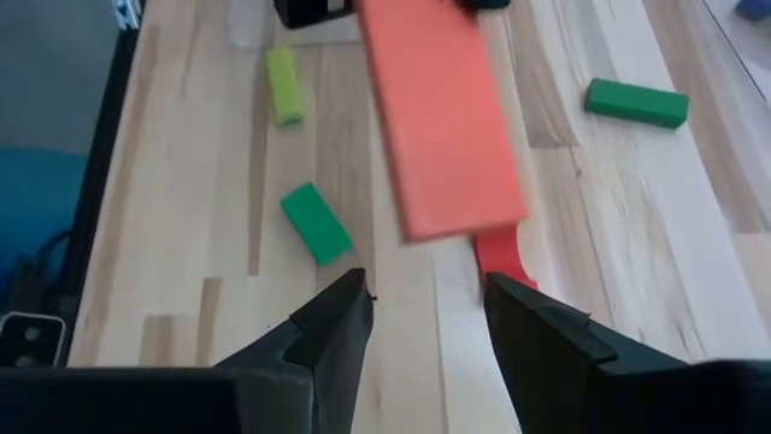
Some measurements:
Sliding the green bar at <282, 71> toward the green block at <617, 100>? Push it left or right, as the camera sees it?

right

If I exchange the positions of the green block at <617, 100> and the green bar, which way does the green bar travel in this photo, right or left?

right

